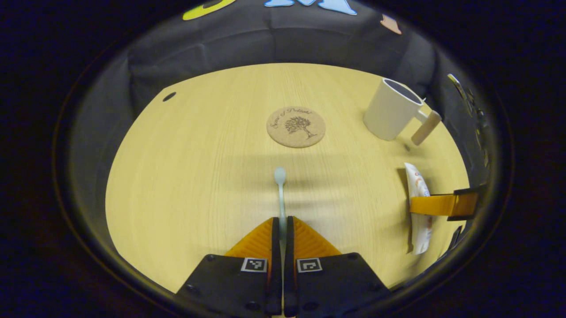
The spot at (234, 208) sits 17 centimetres from the camera.
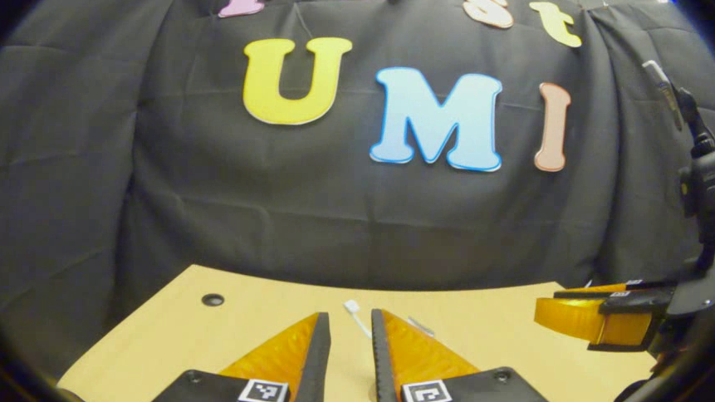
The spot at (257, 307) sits 57 centimetres from the camera.
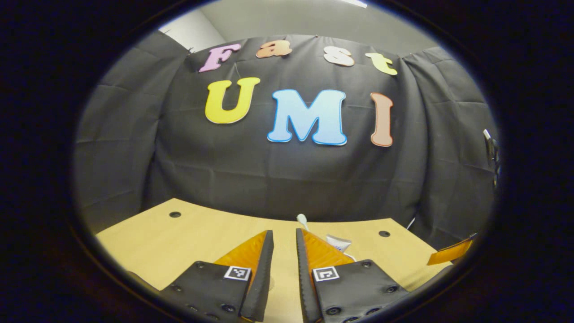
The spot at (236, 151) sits 77 centimetres from the camera.
